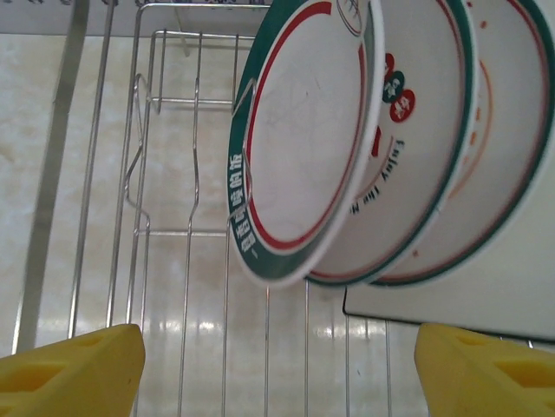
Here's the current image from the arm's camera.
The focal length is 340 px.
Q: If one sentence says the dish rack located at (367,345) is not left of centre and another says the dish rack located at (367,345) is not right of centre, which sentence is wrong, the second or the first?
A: the second
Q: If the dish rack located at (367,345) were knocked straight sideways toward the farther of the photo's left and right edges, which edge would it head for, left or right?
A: left
